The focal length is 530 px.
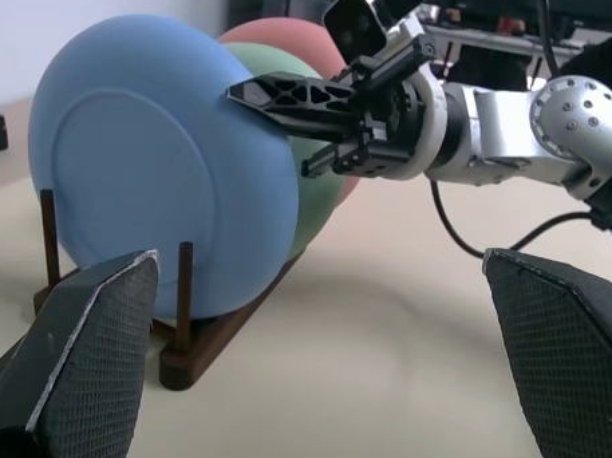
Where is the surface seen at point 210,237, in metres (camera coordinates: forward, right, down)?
(0.282, -0.051, 0.005)

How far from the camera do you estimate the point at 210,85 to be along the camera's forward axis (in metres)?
0.258

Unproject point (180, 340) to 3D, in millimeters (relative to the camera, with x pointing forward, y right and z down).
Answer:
(306, -74, 66)

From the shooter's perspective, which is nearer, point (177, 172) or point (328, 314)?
point (177, 172)

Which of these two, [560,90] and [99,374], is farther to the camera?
[560,90]

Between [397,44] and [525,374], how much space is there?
9.76 inches

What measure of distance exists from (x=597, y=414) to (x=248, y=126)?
218 mm

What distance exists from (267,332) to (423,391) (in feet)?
0.363

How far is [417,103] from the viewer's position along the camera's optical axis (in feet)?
1.003

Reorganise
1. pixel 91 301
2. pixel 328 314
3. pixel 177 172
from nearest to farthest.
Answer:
pixel 91 301, pixel 177 172, pixel 328 314

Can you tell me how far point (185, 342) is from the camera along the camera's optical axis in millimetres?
307

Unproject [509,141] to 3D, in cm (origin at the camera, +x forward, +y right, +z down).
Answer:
(32.2, 12.1, -5.2)

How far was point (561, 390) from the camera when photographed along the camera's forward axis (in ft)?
0.258

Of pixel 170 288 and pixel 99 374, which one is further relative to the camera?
pixel 170 288

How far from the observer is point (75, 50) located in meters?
0.268

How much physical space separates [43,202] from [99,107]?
69 millimetres

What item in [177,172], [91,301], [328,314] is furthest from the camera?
[328,314]

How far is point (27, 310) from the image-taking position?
35.7 cm

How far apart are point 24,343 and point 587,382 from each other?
74 millimetres

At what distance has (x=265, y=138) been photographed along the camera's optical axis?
0.881 ft

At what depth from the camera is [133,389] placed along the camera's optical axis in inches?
3.41

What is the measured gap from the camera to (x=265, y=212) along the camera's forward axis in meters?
0.275

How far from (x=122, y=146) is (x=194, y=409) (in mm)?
154
